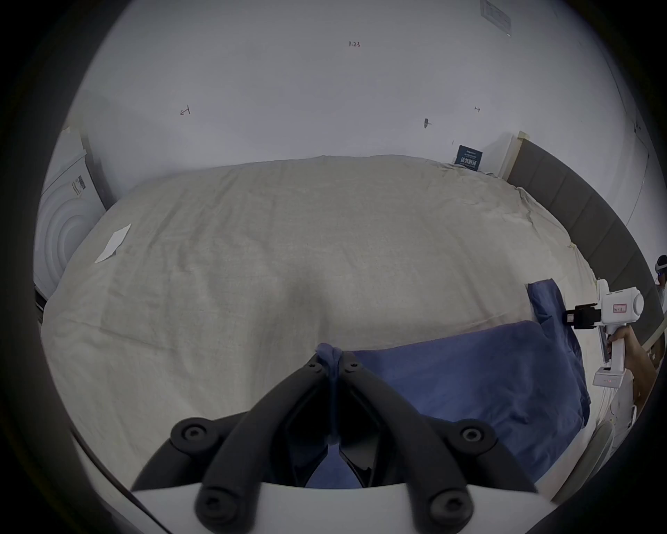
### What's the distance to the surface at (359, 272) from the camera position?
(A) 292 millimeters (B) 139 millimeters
A

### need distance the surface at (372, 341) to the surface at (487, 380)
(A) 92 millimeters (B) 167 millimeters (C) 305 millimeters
B

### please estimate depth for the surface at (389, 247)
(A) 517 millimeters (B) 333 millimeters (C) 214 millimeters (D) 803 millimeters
B

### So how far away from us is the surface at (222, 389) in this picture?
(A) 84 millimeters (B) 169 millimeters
B

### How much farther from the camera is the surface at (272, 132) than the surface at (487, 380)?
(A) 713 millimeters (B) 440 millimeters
B

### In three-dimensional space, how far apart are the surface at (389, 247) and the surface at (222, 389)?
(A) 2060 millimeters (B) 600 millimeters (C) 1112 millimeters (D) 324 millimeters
D

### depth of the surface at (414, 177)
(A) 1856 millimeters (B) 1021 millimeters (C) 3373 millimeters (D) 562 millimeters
D

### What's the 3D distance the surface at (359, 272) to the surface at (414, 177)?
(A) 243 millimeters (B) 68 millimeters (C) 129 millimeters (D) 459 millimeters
D

